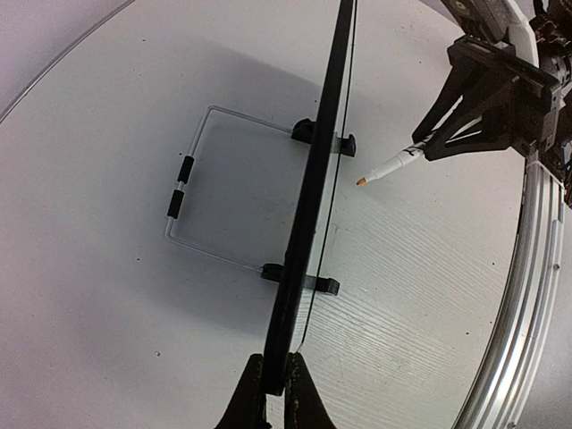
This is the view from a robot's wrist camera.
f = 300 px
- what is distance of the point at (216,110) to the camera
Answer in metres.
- 0.336 metres
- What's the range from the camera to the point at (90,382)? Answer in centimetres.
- 22.6 centimetres
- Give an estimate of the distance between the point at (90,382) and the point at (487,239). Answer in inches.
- 19.3 inches
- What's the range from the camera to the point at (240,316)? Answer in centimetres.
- 27.0 centimetres
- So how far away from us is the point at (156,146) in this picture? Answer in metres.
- 0.312 metres
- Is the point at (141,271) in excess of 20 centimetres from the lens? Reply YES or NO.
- YES
